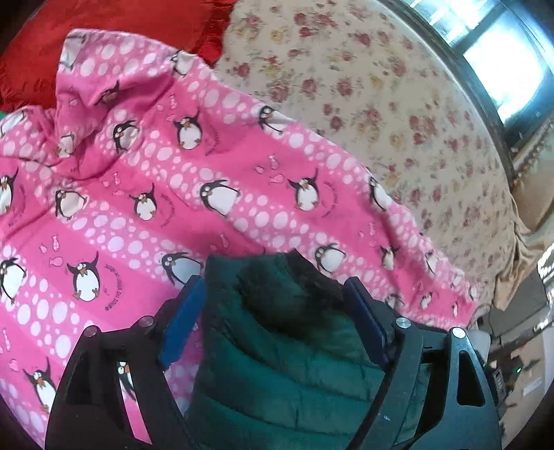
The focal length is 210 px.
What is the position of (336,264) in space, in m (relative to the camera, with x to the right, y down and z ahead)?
(0.100, 0.061, 0.332)

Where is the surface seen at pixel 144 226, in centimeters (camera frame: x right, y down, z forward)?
(-17.2, -0.1, 24.8)

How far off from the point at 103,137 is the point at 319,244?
0.350m

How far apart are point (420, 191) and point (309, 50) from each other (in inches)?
12.05

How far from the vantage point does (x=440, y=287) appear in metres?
0.373

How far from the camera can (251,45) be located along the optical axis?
24.6 cm

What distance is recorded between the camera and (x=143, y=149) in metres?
0.248

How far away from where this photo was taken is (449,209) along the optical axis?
0.330 meters

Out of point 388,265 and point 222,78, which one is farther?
point 388,265

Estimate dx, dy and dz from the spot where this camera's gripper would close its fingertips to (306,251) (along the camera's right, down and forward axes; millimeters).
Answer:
(49, 3, 192)

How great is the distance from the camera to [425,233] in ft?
1.130

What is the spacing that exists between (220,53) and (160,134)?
0.572 ft

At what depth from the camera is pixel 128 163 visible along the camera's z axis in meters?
0.244

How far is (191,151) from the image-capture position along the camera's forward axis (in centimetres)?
26.4

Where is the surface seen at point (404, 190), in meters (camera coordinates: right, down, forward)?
(0.226, -0.063, 0.319)

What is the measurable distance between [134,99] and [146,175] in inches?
4.41

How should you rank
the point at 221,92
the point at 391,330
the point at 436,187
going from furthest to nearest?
1. the point at 436,187
2. the point at 221,92
3. the point at 391,330

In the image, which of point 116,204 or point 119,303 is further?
point 116,204

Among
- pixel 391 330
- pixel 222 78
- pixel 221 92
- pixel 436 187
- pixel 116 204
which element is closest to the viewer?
pixel 391 330

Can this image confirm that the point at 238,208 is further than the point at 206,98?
Yes

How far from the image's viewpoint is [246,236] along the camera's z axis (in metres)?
0.299

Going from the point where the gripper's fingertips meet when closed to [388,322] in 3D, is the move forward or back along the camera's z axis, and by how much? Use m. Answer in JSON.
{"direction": "back", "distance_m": 0.056}

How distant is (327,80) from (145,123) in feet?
0.904

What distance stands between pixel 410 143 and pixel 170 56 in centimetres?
39.4

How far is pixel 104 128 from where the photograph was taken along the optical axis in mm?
193

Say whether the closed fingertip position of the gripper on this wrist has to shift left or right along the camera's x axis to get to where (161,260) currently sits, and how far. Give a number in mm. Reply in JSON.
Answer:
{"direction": "left", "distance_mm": 134}

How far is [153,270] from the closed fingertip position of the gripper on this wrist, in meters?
0.162
